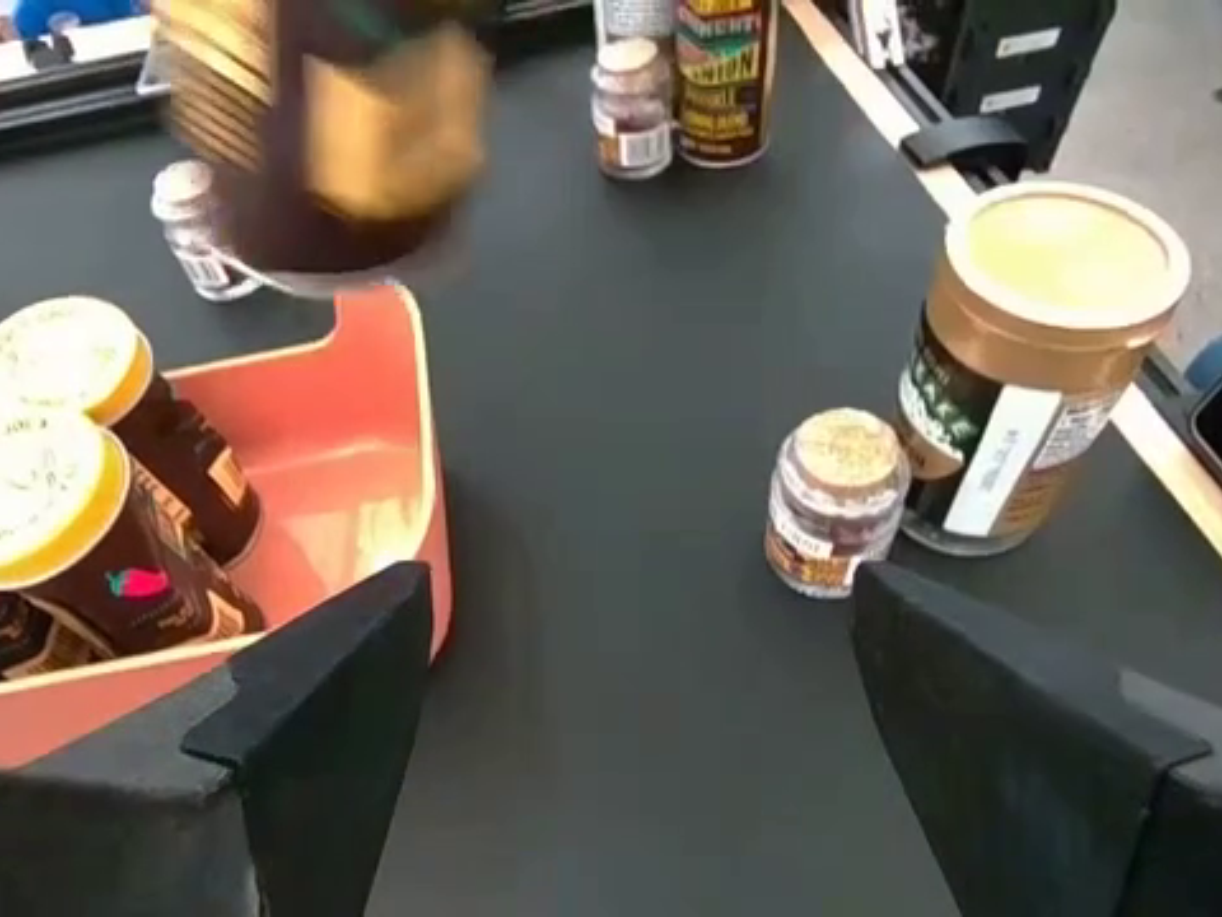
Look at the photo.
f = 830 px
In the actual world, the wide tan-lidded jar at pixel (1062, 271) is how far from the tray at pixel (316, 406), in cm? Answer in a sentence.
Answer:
As the crow flies, the wide tan-lidded jar at pixel (1062, 271) to the tray at pixel (316, 406) is 26.4 cm.
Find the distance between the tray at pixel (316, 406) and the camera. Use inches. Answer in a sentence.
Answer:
From the viewpoint of this photo, the tray at pixel (316, 406) is 13.3 in away.
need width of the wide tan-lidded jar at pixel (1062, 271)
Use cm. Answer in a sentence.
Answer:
The real-world width of the wide tan-lidded jar at pixel (1062, 271) is close to 5.5 cm.
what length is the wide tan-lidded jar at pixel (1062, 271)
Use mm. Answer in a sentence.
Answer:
The physical length of the wide tan-lidded jar at pixel (1062, 271) comes to roughly 119 mm.
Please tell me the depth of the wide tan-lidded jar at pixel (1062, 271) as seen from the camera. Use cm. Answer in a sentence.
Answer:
The camera is separated from the wide tan-lidded jar at pixel (1062, 271) by 21.1 cm.
